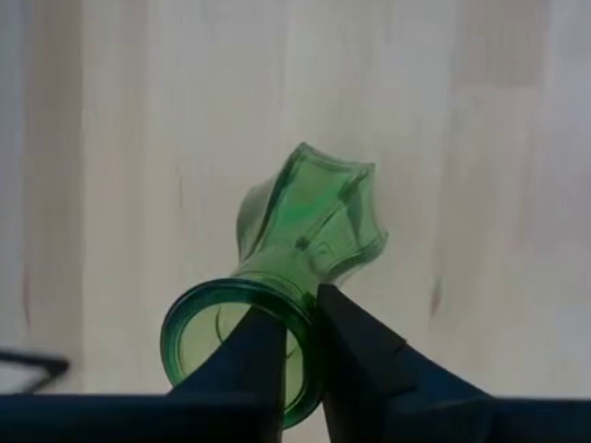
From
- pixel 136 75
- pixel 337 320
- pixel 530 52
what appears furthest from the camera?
pixel 136 75

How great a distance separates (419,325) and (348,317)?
0.648ft

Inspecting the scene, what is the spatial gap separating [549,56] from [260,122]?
160mm

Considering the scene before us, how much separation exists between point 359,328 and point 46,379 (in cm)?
32.0

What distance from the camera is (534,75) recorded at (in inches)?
9.75

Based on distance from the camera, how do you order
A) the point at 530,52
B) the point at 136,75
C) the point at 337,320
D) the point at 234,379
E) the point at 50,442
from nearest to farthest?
1. the point at 50,442
2. the point at 234,379
3. the point at 337,320
4. the point at 530,52
5. the point at 136,75

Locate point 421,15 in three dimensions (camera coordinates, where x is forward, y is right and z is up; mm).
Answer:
(252, 69, 114)

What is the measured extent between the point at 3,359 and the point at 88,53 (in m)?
0.24

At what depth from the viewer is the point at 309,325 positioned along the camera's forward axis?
0.10 meters

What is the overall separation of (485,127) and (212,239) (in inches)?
6.84

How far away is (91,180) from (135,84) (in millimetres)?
71

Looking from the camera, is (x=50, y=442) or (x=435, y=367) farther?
(x=435, y=367)

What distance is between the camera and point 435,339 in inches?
10.61

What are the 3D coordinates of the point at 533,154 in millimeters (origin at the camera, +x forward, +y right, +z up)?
(252, 129, 37)

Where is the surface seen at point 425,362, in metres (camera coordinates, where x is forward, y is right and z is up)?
(0.071, 0.020, -0.022)

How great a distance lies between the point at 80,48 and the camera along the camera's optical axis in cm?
28.3

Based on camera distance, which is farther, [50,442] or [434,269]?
[434,269]

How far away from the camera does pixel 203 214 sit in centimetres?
28.2

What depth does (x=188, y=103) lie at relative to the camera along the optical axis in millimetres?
277

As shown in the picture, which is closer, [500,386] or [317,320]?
[317,320]

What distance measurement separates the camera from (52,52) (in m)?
0.29

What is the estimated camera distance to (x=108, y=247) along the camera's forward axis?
295 mm

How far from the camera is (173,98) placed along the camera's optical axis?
27.8 centimetres
